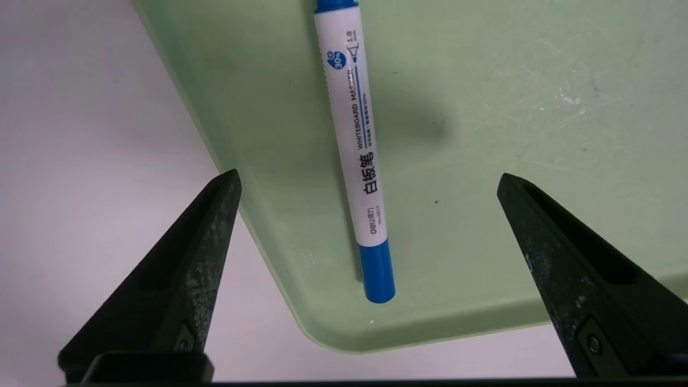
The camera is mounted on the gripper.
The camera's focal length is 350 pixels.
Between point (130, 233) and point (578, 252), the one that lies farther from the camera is point (130, 233).
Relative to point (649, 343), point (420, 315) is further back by 5.6 in.
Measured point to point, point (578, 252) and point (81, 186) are 8.2 in apart.
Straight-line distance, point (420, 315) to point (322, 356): 2.9 in.
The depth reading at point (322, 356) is 9.0 in.
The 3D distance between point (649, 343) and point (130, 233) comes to 8.3 in.
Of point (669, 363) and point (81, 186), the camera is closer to point (669, 363).
